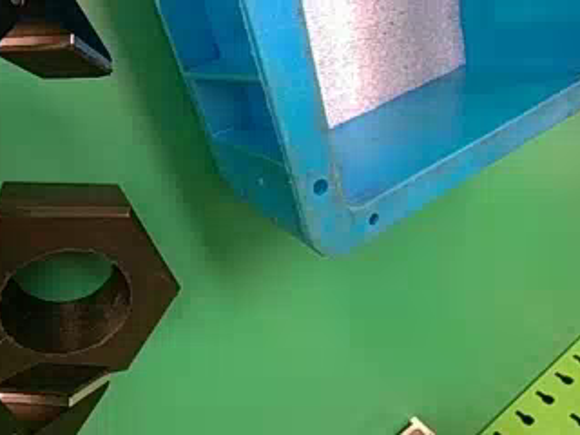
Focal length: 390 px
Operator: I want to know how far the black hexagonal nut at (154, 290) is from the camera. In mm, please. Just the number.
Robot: 194
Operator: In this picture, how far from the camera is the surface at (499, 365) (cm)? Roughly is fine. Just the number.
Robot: 52
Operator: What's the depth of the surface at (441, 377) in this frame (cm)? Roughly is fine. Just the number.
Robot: 45
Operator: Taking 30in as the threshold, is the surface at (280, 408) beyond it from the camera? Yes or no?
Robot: No.
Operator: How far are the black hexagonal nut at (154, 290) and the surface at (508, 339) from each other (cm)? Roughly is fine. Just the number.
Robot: 49
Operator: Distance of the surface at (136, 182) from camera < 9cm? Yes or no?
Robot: No.
